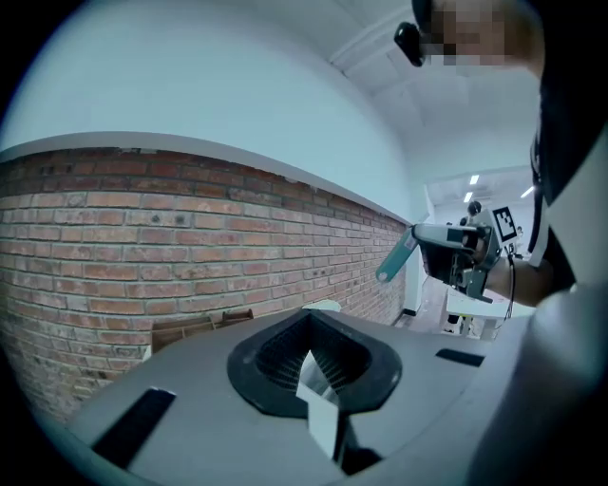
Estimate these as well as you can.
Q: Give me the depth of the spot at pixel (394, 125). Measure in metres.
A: 1.763
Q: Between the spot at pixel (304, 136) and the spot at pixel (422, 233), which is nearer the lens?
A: spot at pixel (422, 233)
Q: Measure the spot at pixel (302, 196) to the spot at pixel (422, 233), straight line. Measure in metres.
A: 0.603
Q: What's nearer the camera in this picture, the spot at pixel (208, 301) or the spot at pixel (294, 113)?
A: spot at pixel (208, 301)
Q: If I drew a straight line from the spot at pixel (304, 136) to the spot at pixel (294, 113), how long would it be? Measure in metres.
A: 0.125
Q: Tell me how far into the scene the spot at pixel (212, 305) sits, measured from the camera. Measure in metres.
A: 0.442
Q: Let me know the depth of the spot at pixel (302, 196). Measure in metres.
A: 0.712
